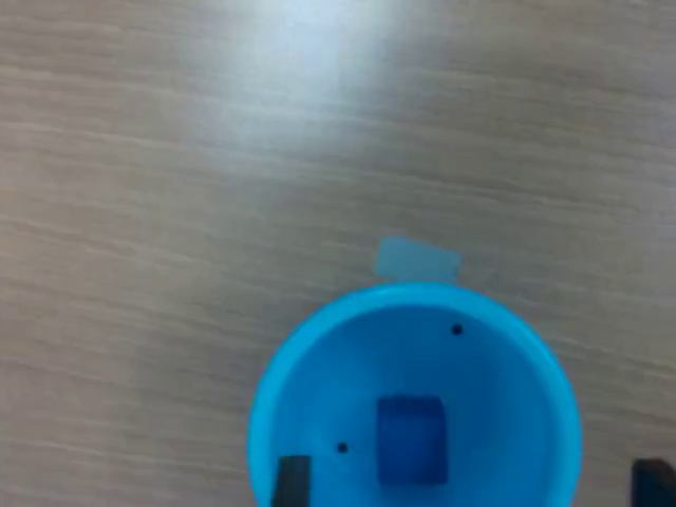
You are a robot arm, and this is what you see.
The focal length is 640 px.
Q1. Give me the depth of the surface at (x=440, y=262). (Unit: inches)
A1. 10.4 inches

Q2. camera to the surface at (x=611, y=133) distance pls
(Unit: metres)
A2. 0.261 metres

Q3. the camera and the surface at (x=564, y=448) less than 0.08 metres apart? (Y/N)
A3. N

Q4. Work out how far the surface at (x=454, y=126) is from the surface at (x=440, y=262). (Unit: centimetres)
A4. 5.6 centimetres

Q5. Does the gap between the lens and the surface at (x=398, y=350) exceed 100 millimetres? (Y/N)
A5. Y

